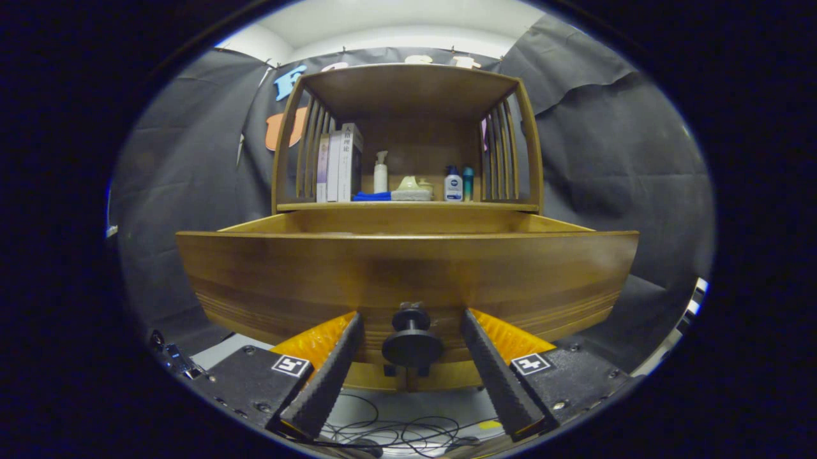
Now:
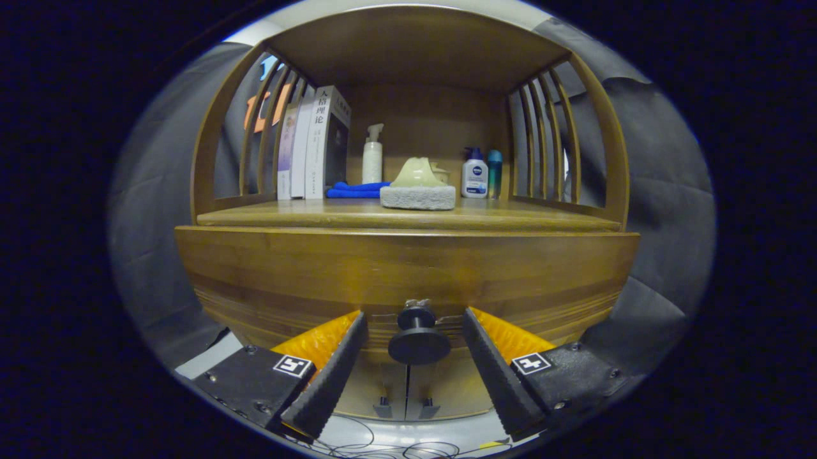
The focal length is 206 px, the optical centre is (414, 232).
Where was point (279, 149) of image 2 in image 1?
[318, 167]
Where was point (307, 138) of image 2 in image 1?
[338, 161]
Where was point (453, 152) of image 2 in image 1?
[437, 170]
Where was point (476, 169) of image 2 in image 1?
[453, 182]
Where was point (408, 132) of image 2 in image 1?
[405, 156]
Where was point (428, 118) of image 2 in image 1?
[419, 145]
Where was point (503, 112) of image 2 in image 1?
[476, 136]
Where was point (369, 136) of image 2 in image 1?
[377, 159]
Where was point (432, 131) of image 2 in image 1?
[422, 154]
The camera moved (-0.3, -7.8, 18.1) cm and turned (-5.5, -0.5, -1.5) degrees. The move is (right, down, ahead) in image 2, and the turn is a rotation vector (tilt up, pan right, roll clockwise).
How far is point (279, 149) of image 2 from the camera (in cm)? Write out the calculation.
Match in image 1: (318, 167)
Lens distortion: too large to triangulate
Estimated depth: about 30.4 cm
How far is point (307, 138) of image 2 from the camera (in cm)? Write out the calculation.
Match in image 1: (338, 161)
Lens distortion: too large to triangulate
Estimated depth: about 30.9 cm
